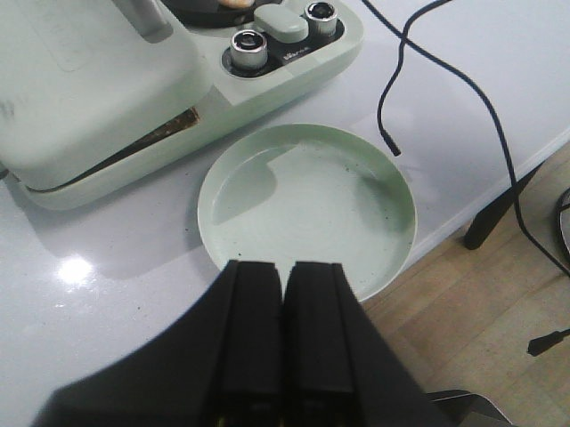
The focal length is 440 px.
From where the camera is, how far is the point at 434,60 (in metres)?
0.511

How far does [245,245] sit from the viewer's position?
0.368m

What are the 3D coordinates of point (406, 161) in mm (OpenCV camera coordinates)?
(119, -32, 431)

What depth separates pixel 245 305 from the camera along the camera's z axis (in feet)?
0.308

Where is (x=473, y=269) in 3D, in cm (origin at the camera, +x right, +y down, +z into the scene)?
(53.7, 21.6, 125.9)

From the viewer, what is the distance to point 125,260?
363mm

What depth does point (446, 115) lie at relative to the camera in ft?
1.533

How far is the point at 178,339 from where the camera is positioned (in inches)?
3.08

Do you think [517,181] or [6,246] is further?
[517,181]

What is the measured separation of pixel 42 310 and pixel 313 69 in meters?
0.306

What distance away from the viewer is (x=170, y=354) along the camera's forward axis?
0.242 ft

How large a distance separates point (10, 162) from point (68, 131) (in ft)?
0.140

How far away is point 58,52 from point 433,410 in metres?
0.357

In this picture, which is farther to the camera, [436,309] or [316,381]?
[436,309]

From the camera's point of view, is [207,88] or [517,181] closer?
[207,88]

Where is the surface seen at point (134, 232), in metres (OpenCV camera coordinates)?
(-0.130, 0.033, 0.377)

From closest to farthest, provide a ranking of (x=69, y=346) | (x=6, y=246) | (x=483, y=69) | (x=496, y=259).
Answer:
(x=69, y=346) < (x=6, y=246) < (x=483, y=69) < (x=496, y=259)

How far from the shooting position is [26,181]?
1.015ft

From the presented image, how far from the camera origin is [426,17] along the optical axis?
55.4 cm

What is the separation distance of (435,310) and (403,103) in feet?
2.874

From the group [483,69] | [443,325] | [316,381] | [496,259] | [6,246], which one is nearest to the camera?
[316,381]

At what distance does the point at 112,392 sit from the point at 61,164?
28.1cm

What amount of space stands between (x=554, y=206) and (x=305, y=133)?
1.272 meters
